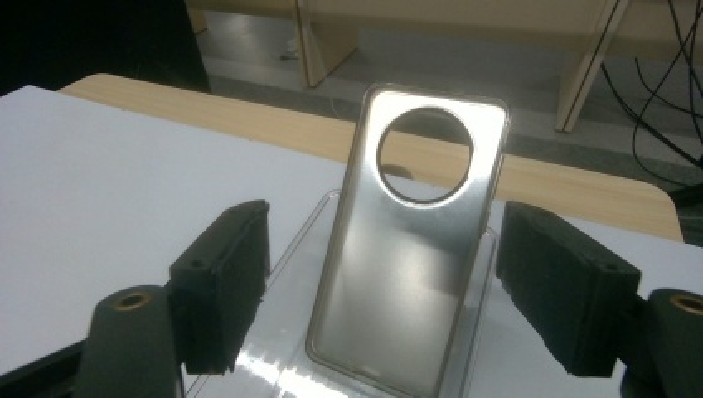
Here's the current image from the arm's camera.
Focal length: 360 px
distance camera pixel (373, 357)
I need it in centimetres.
21.0 centimetres.

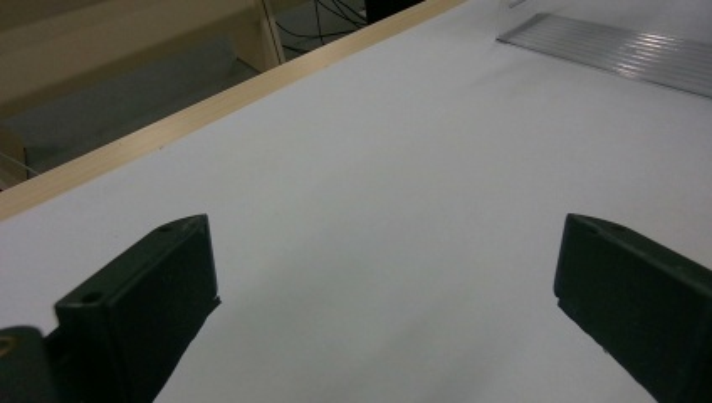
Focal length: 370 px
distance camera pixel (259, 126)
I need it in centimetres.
35.7 centimetres.

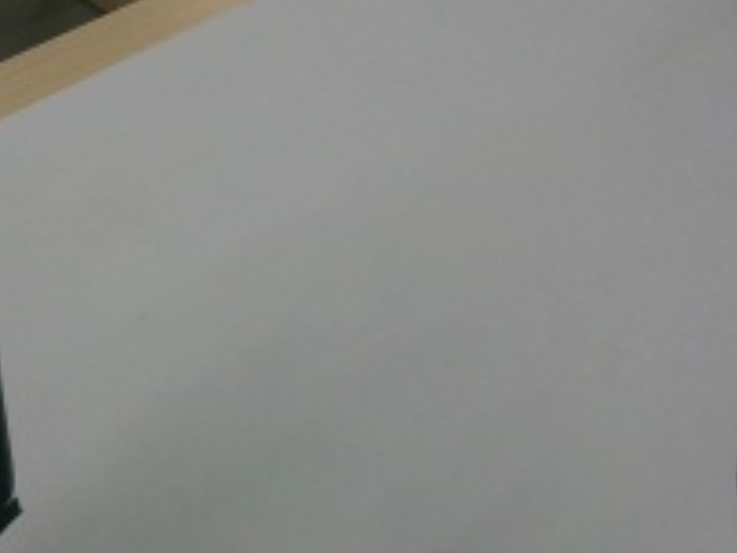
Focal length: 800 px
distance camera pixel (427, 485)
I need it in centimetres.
21.9 centimetres.

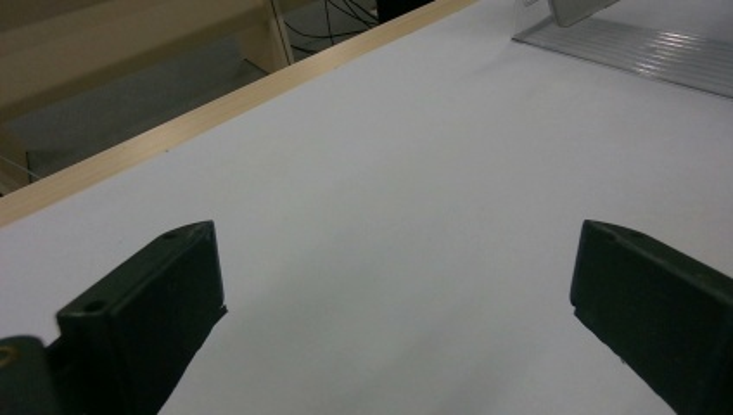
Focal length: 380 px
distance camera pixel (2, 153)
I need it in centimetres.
131.7 centimetres.

